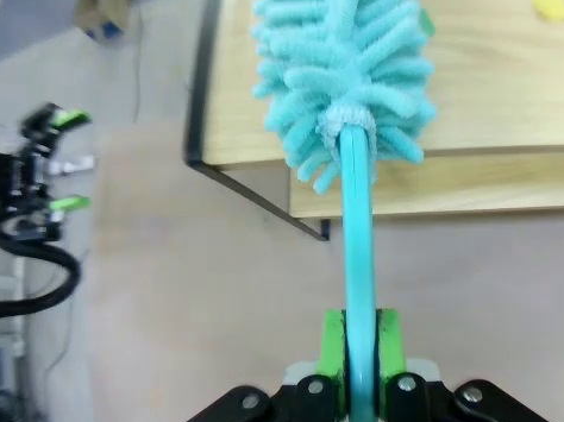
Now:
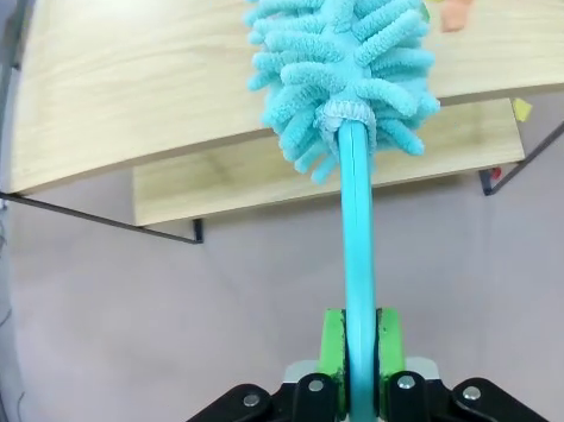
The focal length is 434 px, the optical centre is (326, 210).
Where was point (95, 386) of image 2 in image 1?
[172, 371]
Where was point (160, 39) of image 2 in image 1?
hidden
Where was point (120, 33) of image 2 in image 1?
out of view
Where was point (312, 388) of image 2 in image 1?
on the gripper
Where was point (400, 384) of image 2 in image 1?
on the gripper
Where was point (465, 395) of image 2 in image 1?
on the gripper
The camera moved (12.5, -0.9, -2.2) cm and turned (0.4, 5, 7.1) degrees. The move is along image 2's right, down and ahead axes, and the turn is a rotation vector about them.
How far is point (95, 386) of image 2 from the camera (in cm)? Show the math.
Same point in image 1: (172, 371)
Lens distortion: too large to triangulate
Estimated depth ≈ 60.6 cm
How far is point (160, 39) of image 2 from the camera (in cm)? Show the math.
Same point in image 1: hidden, so can't triangulate
Estimated depth ≈ 26.6 cm
